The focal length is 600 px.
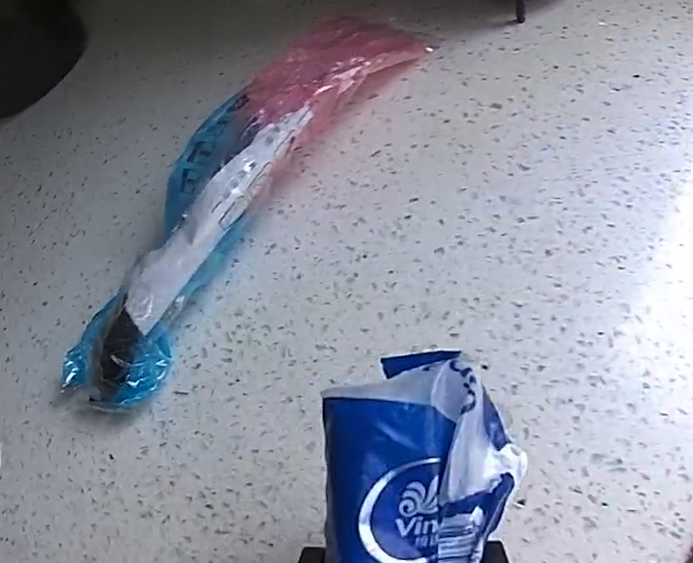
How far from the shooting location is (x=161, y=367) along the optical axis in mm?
196

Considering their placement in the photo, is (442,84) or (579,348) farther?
(442,84)

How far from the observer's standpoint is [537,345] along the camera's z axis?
0.577 feet

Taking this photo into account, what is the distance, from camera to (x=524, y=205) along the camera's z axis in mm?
201

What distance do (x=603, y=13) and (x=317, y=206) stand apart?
0.175 metres

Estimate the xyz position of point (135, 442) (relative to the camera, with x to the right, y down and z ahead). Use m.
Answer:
(-0.078, 0.055, 0.195)

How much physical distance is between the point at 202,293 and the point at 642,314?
0.156 metres

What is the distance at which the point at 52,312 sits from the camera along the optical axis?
0.238 meters

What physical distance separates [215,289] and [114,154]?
11.8 cm

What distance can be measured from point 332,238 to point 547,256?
0.250 feet

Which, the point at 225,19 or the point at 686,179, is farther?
the point at 225,19

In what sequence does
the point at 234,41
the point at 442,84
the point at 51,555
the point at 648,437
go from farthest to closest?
1. the point at 234,41
2. the point at 442,84
3. the point at 51,555
4. the point at 648,437

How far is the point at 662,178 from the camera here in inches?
7.71

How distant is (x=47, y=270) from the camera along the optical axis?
251 millimetres

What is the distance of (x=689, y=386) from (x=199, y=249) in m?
0.168

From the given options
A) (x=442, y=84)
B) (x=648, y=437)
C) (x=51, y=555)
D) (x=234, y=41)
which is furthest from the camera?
(x=234, y=41)

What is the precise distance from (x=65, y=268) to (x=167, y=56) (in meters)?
0.137

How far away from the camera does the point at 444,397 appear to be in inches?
4.21

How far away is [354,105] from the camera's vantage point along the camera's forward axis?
24.0 cm

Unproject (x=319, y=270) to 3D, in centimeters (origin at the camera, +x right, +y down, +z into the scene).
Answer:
(-1.0, -0.4, 20.5)

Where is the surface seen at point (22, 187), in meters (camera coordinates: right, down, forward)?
(-0.183, -0.061, 0.290)

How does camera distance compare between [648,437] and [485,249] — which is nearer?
[648,437]

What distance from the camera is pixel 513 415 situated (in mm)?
167
